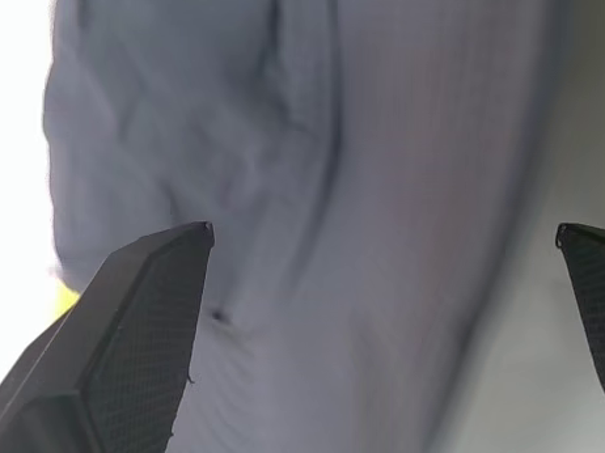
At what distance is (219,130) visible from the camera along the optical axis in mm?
157

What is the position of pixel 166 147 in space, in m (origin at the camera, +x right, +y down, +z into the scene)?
(-0.042, -0.025, 0.165)

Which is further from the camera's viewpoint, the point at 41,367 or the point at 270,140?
the point at 270,140

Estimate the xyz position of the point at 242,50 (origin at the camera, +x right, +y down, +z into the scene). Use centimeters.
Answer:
(-1.8, -5.2, 15.2)

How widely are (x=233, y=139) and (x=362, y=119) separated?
4.1 centimetres

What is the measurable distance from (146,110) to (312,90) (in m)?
0.055

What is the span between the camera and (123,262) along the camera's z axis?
7.7 cm

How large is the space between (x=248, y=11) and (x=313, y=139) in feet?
0.141

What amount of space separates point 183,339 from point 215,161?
8.3 centimetres

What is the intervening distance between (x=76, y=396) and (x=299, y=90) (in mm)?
111

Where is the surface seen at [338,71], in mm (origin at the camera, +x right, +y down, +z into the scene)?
(10, -44, 143)

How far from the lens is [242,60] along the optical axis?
15.3 cm

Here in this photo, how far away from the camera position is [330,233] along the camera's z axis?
0.151 metres

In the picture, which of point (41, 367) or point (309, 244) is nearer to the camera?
point (41, 367)

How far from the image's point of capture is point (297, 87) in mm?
149

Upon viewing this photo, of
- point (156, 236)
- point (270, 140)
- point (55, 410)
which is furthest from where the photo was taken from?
point (270, 140)

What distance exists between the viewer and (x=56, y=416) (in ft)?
0.193

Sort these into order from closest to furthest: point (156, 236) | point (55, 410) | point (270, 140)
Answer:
point (55, 410) → point (156, 236) → point (270, 140)

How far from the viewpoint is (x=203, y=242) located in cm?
9.7

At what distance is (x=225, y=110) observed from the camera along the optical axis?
6.07 inches

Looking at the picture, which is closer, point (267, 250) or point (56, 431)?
point (56, 431)

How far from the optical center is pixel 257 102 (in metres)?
0.152

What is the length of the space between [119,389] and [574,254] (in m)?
0.079
